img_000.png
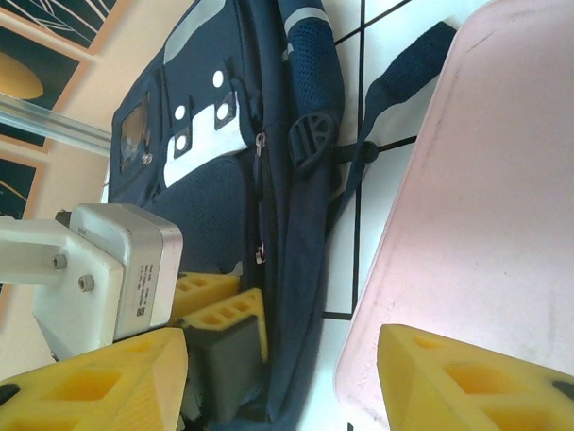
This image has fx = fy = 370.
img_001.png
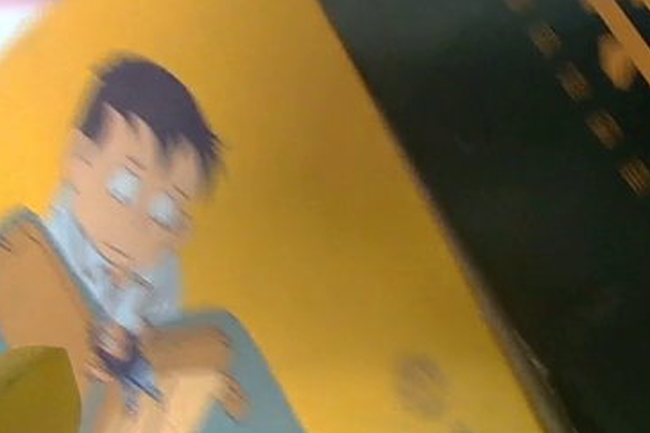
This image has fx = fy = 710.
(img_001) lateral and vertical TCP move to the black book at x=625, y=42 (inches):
right 1.5, then up 1.4
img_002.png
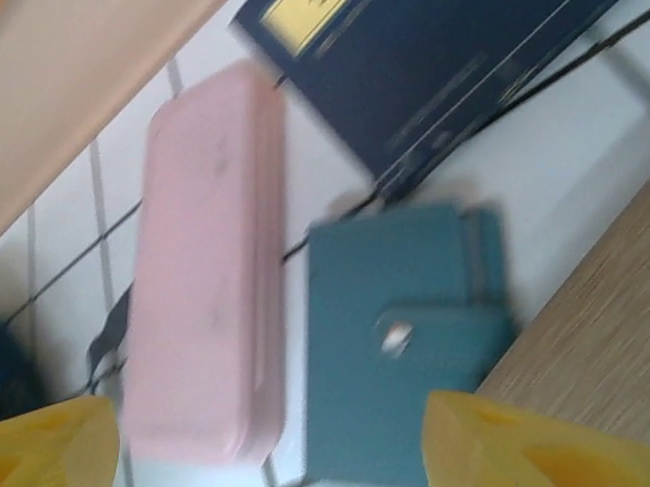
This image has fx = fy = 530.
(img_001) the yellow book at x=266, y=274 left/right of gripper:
left
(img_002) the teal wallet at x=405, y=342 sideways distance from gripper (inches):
right 2.0
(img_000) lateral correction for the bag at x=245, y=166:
left
